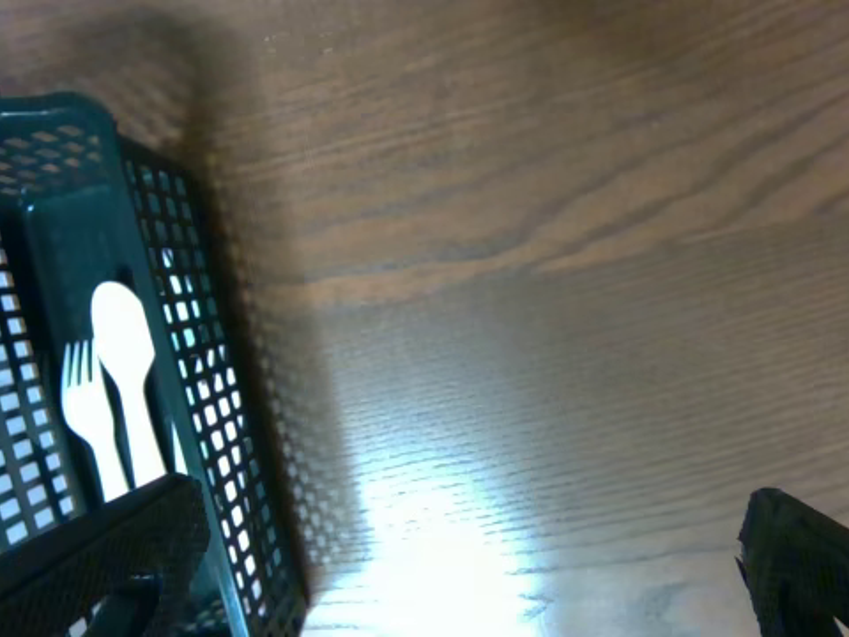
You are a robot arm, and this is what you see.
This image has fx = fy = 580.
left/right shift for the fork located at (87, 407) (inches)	8 left
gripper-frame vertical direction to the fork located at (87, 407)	down
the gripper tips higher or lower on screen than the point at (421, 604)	higher
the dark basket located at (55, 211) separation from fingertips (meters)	0.32
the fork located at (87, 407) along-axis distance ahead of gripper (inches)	7
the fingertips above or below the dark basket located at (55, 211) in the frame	below
